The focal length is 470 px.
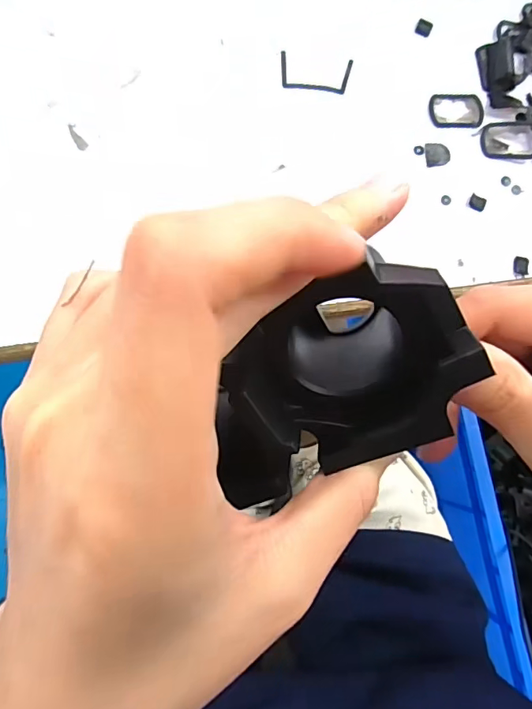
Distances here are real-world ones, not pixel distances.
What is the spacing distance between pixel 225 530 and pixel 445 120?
20.6 centimetres

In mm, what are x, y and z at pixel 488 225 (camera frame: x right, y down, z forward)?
(97, -56, 207)

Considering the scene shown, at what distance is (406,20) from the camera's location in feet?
0.720

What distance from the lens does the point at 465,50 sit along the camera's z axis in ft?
0.717

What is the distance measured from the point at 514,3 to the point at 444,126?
0.075 meters

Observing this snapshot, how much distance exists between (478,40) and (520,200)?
0.257 ft

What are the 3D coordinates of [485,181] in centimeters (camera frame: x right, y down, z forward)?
(9.7, -7.6, 21.0)

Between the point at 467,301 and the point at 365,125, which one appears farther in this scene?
the point at 365,125

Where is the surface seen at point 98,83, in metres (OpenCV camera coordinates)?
(-0.071, -0.114, 0.200)

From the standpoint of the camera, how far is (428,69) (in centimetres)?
21.5

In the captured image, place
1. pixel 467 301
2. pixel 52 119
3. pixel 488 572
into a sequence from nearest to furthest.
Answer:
pixel 467 301 → pixel 52 119 → pixel 488 572

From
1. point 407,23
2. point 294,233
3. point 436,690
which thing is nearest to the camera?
point 294,233

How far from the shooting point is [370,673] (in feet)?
0.857

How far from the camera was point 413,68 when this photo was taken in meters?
0.215

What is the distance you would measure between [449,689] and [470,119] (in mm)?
282

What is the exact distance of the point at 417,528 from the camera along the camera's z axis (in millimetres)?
344

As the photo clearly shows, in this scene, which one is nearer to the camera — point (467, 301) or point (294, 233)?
point (294, 233)

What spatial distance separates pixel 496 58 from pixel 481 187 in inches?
2.43

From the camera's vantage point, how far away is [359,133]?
0.210 meters

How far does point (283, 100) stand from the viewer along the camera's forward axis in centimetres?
20.9

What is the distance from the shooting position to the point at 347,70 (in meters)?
0.212

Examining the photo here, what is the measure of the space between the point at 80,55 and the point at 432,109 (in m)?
0.155

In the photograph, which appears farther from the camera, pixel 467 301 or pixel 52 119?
pixel 52 119
